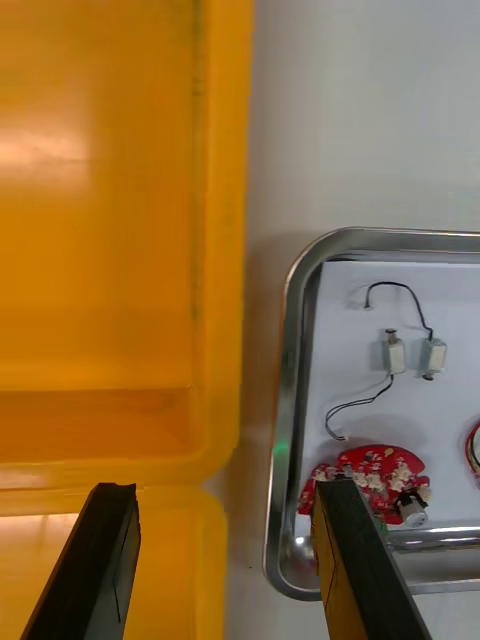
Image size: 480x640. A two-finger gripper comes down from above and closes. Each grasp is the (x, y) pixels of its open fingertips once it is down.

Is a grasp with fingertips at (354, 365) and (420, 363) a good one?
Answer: Yes

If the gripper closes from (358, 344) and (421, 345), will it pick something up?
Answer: Yes

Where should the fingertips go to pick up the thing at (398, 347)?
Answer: [[366, 352], [412, 346]]

